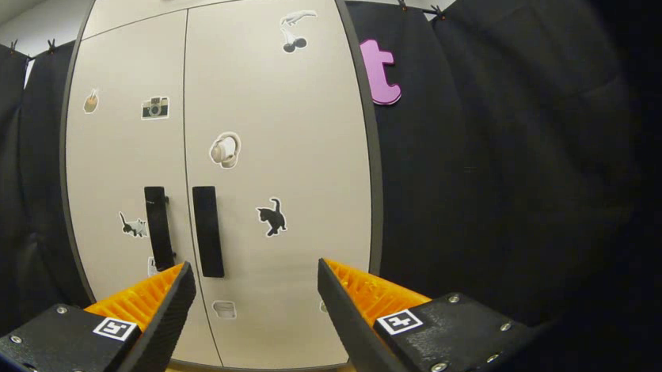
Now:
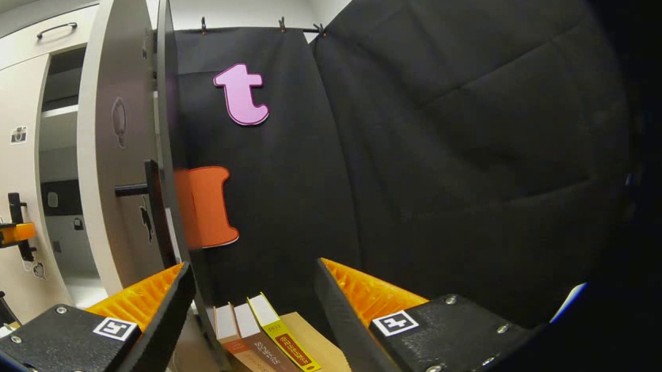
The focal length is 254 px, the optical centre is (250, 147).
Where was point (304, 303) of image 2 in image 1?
hidden
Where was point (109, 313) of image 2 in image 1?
on the gripper
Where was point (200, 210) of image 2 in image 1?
hidden
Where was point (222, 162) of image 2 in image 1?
hidden
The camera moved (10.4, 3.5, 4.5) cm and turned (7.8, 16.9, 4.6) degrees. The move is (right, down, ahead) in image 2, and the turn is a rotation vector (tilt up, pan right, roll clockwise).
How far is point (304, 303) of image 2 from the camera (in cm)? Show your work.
In image 1: hidden, so can't triangulate
Depth by eye: about 77.4 cm
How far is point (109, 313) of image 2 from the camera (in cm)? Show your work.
In image 1: it moves with the camera, so can't triangulate
Depth by eye: about 7.5 cm
